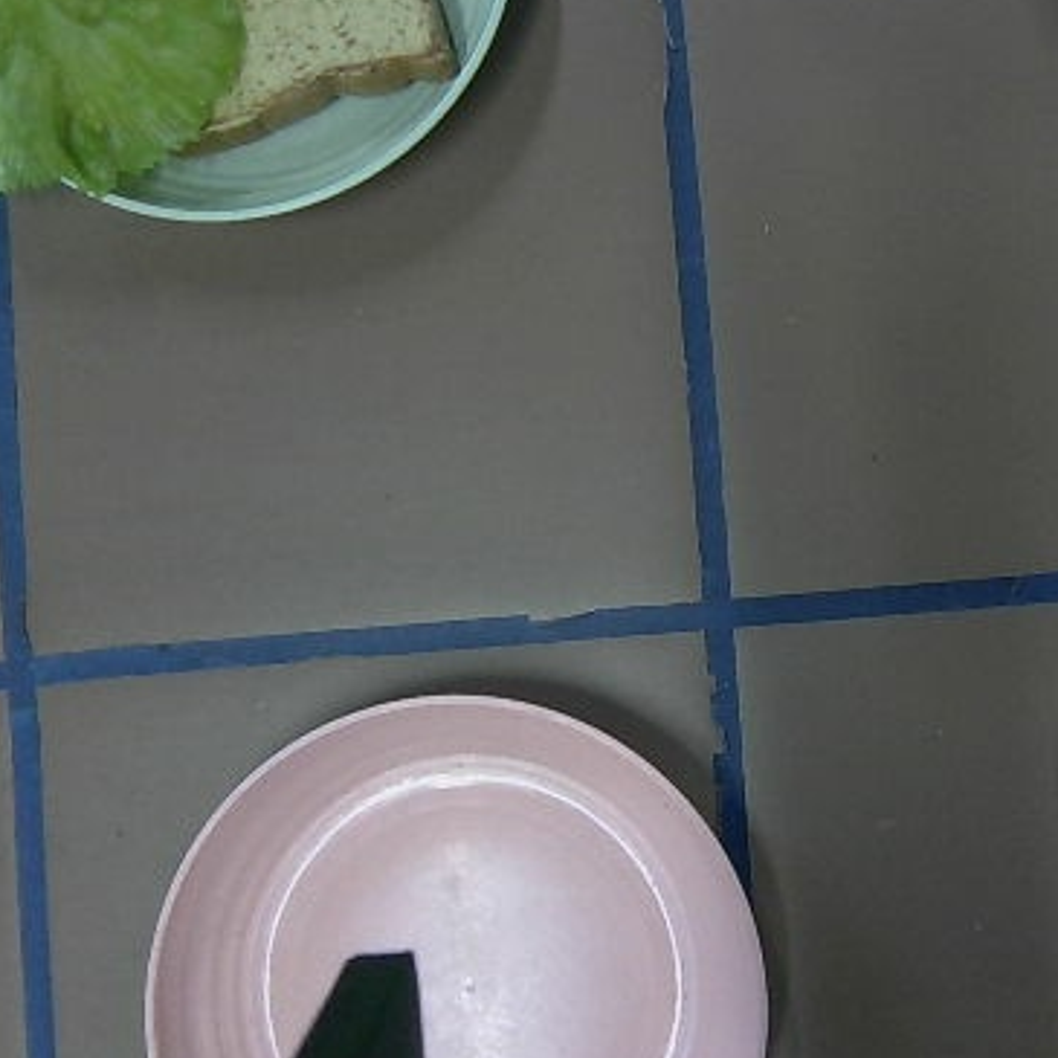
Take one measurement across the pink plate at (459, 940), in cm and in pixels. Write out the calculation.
Real size ~ 19.9 cm
Opposite edges: (155, 940), (757, 940)
Apparent size = 757 - 155 = 602 px
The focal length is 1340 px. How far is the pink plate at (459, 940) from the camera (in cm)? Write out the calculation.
Depth = focal length * real size / apparent size = 1340 * 19.9 / 602 = 44.3 cm
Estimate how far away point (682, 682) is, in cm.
46.2
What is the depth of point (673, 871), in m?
0.454
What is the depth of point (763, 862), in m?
0.459
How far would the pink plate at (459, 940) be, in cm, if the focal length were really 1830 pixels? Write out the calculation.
Depth = focal length * real size / apparent size = 1830 * 19.9 / 602 = 60.5 cm
